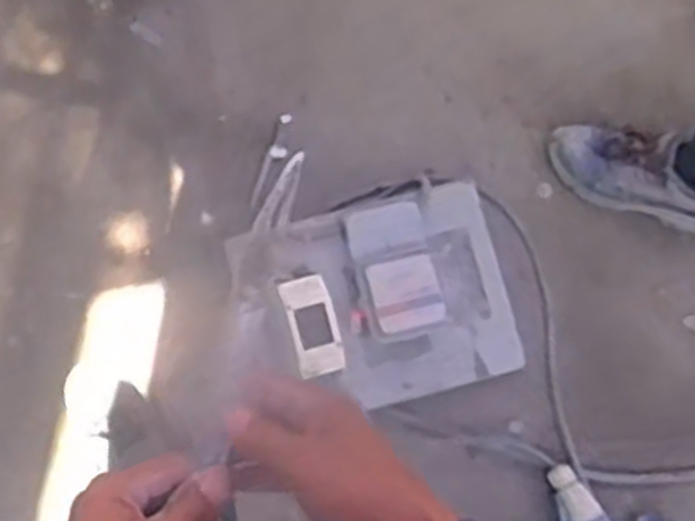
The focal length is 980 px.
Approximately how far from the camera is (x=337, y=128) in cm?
162.9

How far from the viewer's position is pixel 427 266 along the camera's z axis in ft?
4.923

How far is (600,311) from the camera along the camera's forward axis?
163.4 cm

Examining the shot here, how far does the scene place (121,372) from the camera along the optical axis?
1.463 metres

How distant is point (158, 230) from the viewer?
5.121 feet

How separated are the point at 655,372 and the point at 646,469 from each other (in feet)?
0.504

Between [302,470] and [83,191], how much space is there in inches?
43.23

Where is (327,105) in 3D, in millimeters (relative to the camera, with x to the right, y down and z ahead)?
(-41, -256, 1626)

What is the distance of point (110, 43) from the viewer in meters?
1.622

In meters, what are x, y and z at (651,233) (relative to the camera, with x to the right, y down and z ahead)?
(0.470, -0.046, 1.681)

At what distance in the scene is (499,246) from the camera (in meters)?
1.597

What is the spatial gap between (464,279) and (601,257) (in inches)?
9.85

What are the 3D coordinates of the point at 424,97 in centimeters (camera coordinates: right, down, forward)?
(11.4, -26.2, 161.0)

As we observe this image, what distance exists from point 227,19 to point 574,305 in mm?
741

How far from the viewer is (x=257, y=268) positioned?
58.6 centimetres

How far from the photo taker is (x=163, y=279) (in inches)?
61.21
